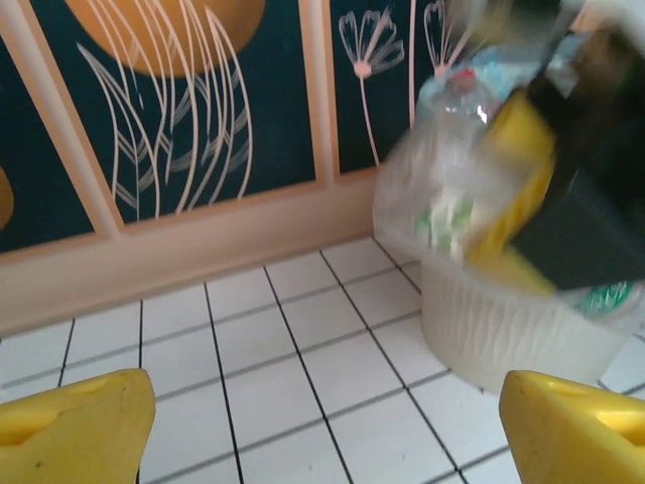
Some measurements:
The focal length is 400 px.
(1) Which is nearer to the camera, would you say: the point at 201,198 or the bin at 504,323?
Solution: The bin at 504,323.
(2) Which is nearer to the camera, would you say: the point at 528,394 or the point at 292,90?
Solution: The point at 528,394.
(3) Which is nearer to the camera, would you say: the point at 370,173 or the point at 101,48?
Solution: The point at 101,48.
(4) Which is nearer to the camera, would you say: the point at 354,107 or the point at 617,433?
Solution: The point at 617,433.
